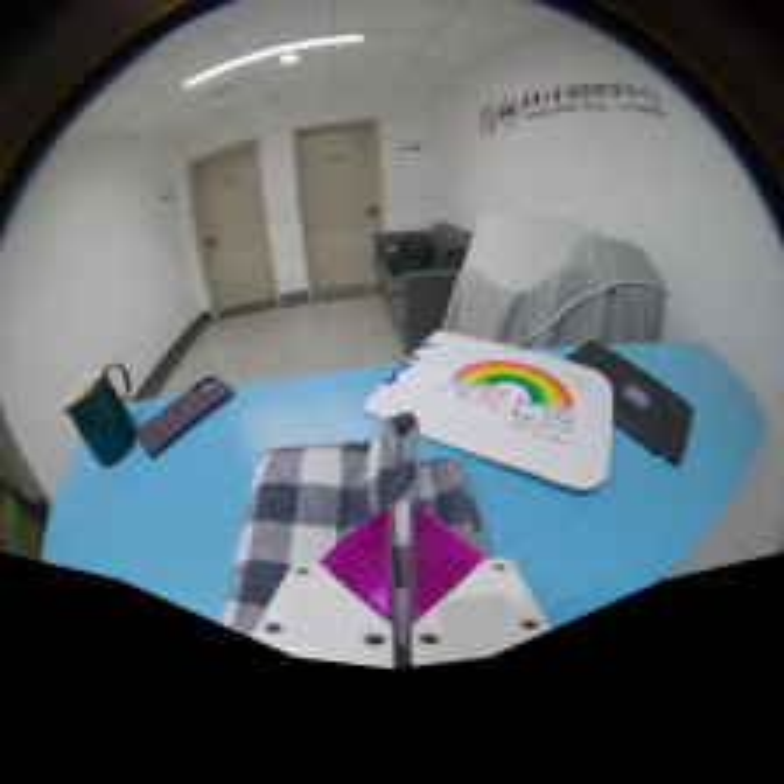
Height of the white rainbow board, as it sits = 0.019m.
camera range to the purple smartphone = 0.391m.
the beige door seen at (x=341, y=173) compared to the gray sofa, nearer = The gray sofa.
